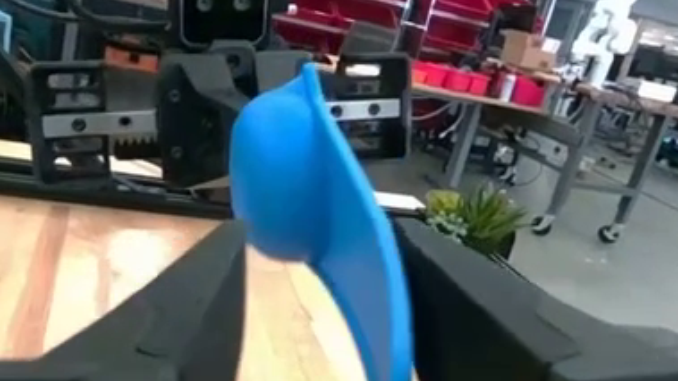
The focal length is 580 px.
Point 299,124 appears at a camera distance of twelve centimetres.
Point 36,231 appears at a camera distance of fifty-six centimetres.
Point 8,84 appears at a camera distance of fifty-six centimetres.
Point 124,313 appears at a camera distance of seven centimetres.
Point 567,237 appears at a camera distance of three hundred seventy-four centimetres.
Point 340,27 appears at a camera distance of four hundred thirty-nine centimetres.
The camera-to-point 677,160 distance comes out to five hundred eighty-two centimetres.
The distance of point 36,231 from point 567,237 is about three hundred sixty centimetres.
